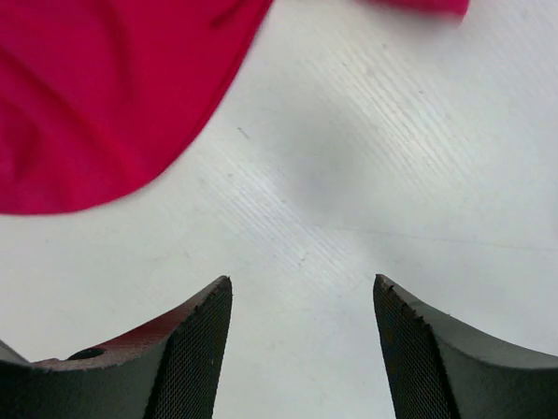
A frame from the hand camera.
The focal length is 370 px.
| required lateral move for the red cloth at (113, 83) | left |
| TCP to the red cloth at (113, 83) along tool axis (centimeters) | 13 |
